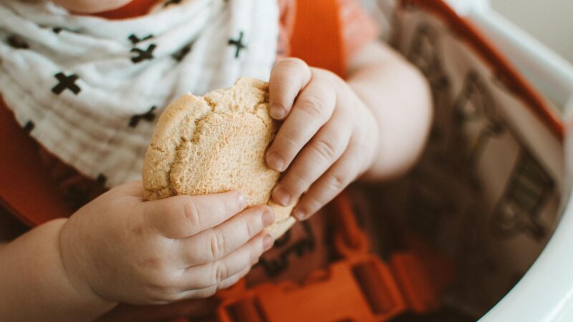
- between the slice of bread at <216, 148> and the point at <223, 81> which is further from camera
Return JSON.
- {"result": "point at <223, 81>"}
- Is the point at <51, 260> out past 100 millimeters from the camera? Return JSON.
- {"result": true}
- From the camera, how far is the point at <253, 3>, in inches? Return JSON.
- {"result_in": 15.5}
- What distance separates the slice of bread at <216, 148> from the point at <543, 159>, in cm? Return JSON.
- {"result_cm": 22.2}
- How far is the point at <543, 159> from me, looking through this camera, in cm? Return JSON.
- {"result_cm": 40.2}
